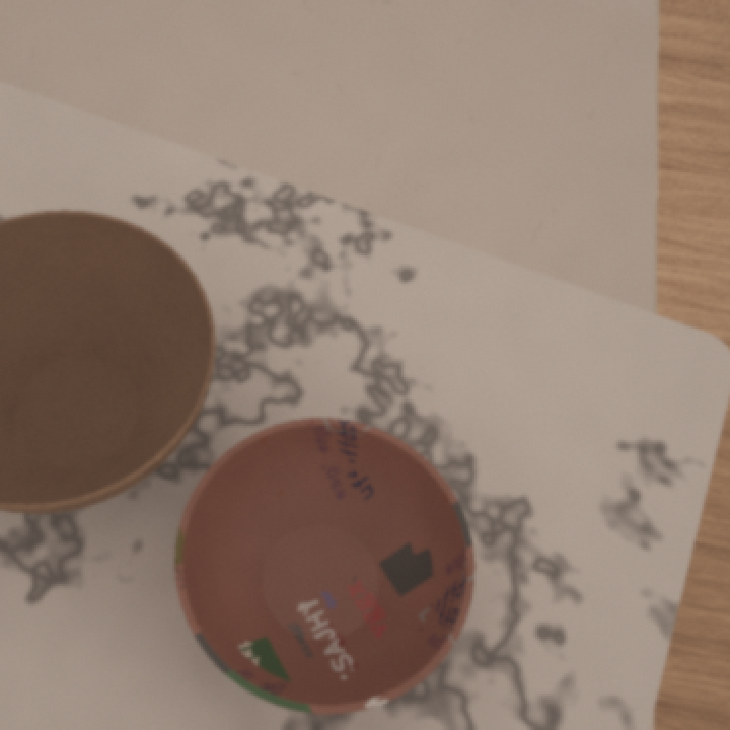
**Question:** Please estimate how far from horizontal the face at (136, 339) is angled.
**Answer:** 48°.

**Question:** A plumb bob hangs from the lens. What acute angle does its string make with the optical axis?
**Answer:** 28°.

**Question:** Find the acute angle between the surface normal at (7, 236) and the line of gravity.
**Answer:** 79°.

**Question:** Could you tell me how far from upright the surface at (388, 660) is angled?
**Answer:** 43°.

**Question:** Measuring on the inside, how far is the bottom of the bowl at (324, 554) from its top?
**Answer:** 3.1 cm.

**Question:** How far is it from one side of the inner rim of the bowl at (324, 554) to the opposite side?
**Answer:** 8.4 cm.

